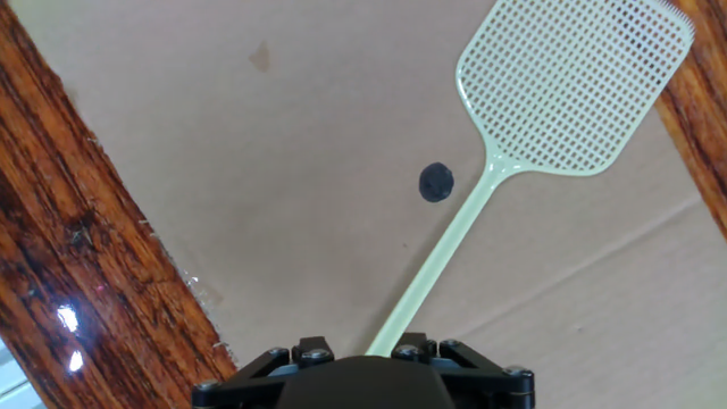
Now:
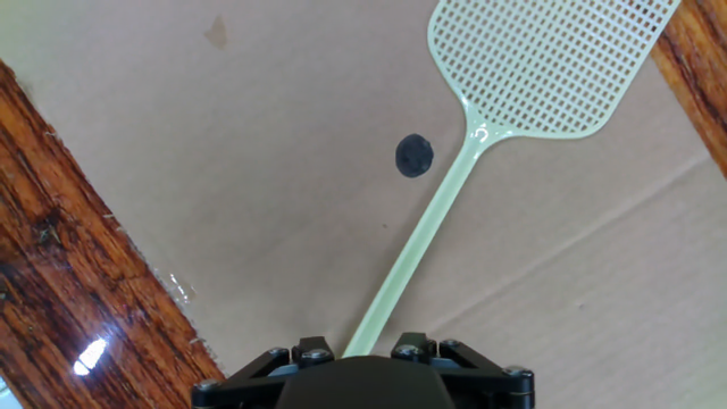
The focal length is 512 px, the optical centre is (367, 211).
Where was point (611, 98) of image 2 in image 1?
[617, 141]
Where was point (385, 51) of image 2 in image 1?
[416, 85]
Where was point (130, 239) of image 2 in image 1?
[162, 244]
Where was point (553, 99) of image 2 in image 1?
[566, 139]
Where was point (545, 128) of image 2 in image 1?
[557, 165]
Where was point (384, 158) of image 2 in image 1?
[408, 183]
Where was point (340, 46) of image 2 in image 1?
[375, 77]
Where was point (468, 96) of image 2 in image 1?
[489, 131]
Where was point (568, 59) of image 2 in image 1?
[581, 104]
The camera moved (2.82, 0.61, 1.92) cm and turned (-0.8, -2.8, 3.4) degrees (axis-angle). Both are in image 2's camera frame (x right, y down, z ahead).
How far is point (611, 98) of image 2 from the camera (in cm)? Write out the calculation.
Match in image 1: (617, 141)
Lens distortion: small
With the camera's turn undone = (617, 141) rotated by (0.8, 2.8, -3.4) degrees = (644, 116)
Parallax in x = 644 - 611 = 33 px
Pixels from centre = 644 - 367 = 277 px
Depth = (focal length × move right - pixels from centre × move ahead) / parallax = (512 × 2.82 - 277 × 1.92) / 33 = (1443.84 - 531.84) / 33 = 912 / 33 = 27.6 cm
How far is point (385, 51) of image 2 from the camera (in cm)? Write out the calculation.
Match in image 1: (416, 85)
Lens distortion: small
With the camera's turn undone = (416, 85) rotated by (0.8, 2.8, -3.4) degrees = (434, 73)
Parallax in x = 434 - 385 = 49 px
Pixels from centre = 434 - 367 = 67 px
Depth = (focal length × move right - pixels from centre × move ahead) / parallax = (512 × 2.82 - 67 × 1.92) / 49 = (1443.84 - 128.64) / 49 = 1315.2 / 49 = 26.8 cm
